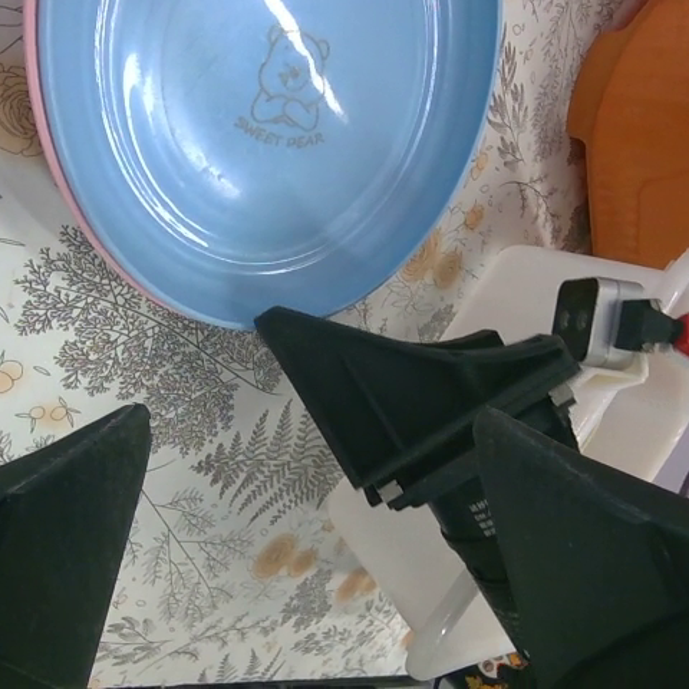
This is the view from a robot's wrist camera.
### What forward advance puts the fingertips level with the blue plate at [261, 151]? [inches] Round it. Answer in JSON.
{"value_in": 5}

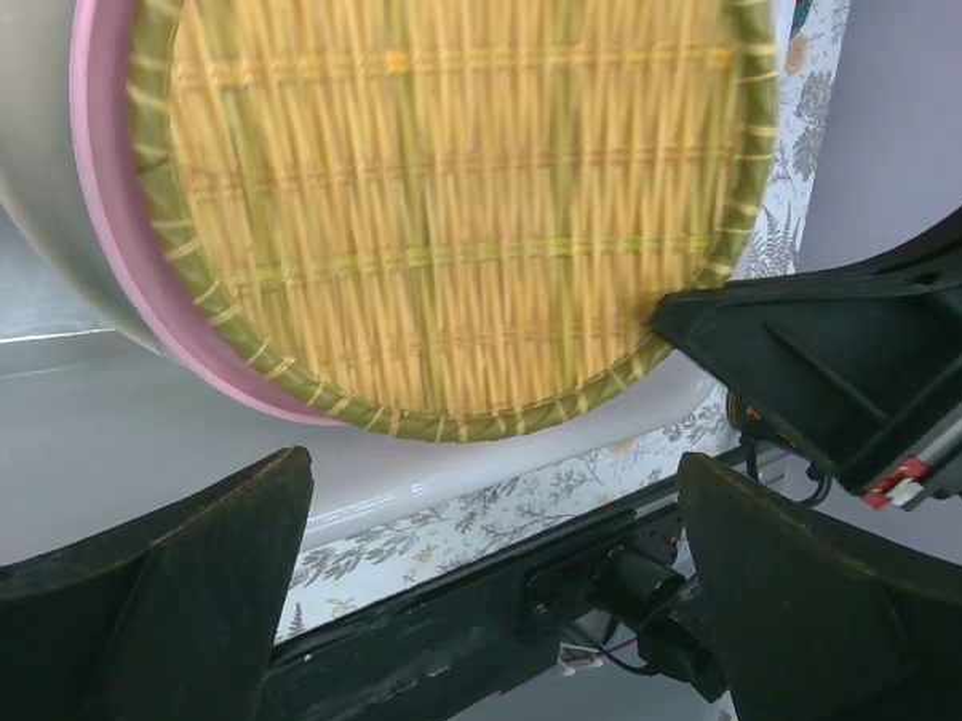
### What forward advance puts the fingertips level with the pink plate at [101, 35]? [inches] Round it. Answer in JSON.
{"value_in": 3}

